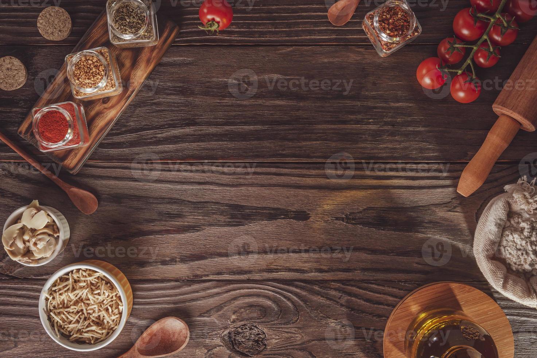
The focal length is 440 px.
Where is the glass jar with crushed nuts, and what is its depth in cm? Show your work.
Position in the image: (93, 73)
Endpoints: (65, 60), (122, 88)
Size in the image = sqrt((122 - 65)^2 + (88 - 60)^2) = 64 px
Physical size ≈ 6.6 cm
Distance = focal length * physical size / size in the image = 440 * 6.6 / 64 = 45.4 cm
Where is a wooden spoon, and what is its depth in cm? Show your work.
Position in the image: (160, 339)
Endpoints: (117, 357), (188, 326)
Size in the image = sqrt((188 - 117)^2 + (357 - 326)^2) = 77 px
Physical size ≈ 8.3 cm
Distance = focal length * physical size / size in the image = 440 * 8.3 / 77 = 47.4 cm
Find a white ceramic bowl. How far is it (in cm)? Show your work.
Position in the image: (110, 276)
Endpoints: (49, 334), (123, 274)
Size in the image = sqrt((123 - 49)^2 + (334 - 274)^2) = 95 px
Physical size ≈ 9.7 cm
Distance = focal length * physical size / size in the image = 440 * 9.7 / 95 = 44.9 cm
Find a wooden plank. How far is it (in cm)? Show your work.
Position in the image: (101, 106)
Endpoints: (46, 155), (164, 18)
Size in the image = sqrt((164 - 46)^2 + (155 - 18)^2) = 181 px
Physical size ≈ 19.4 cm
Distance = focal length * physical size / size in the image = 440 * 19.4 / 181 = 47.2 cm
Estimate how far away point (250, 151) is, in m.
0.488
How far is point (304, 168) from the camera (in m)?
0.489
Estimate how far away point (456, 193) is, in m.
0.485
